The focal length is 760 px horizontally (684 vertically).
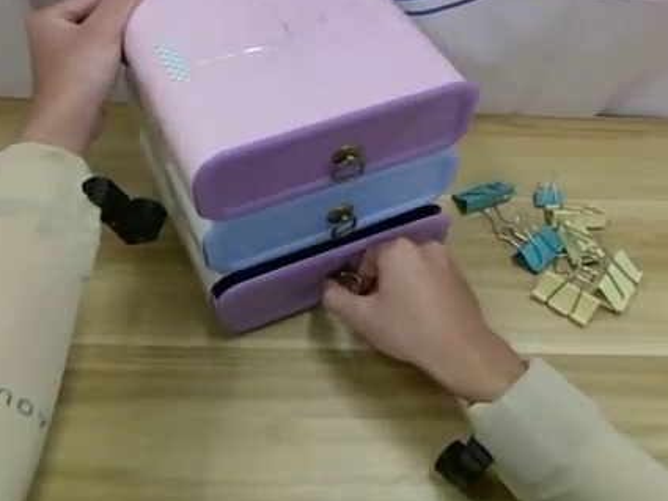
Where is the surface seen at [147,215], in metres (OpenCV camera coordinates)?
(-0.121, -0.026, 0.498)

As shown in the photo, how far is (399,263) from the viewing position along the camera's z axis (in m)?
0.517

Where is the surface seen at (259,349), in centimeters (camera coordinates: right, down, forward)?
(-5.7, 8.4, 60.9)

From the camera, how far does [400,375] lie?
0.594 m

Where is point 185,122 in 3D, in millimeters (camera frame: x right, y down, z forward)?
(-90, -86, 453)

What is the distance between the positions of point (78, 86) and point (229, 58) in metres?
0.100

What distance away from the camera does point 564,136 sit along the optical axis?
30.00 inches

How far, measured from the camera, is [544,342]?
0.614 meters

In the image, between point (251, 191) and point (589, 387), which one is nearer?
point (251, 191)

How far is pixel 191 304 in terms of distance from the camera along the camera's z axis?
24.64 inches

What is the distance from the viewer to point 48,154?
0.453 m

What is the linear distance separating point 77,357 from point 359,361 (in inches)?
8.38

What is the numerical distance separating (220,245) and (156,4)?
0.188m

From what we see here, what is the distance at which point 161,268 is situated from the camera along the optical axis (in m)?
0.642

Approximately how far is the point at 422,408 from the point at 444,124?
0.773 ft

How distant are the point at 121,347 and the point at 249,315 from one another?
4.06 inches

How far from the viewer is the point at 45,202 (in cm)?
43.1

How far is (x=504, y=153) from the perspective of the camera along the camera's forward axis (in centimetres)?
73.7

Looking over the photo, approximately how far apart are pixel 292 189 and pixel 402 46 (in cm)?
12.9
